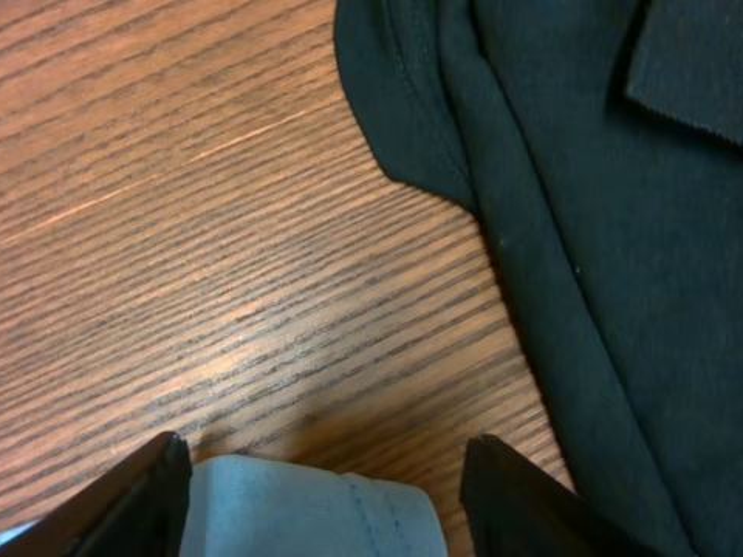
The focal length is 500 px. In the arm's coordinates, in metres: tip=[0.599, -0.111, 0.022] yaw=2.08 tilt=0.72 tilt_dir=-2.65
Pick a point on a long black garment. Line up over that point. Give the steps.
Long black garment: at (610, 121)
Going straight down, the gripper lands at: (322, 453)
Gap right in the picture ≈ 0.067 m
Gap up in the picture ≈ 0.075 m
Picture right, in the arm's axes = (cos(yaw), sin(yaw)) = (cos(2.08), sin(2.08)) = (-0.487, 0.873)
Picture up, in the arm's axes = (-sin(yaw), cos(yaw)) = (-0.873, -0.487)
Move = gap right × picture right + gap up × picture up = 0.067 × (-0.487, 0.873) + 0.075 × (-0.873, -0.487) = (-0.098, 0.022) m
Goal = tip + move = (0.599, -0.111) + (-0.098, 0.022) = (0.501, -0.089) m
Length of the move = √((-0.098)² + 0.022²) = 0.100 m
Lined up before moving (within 0.02 m)? 0.100 ≥ 0.02, so no
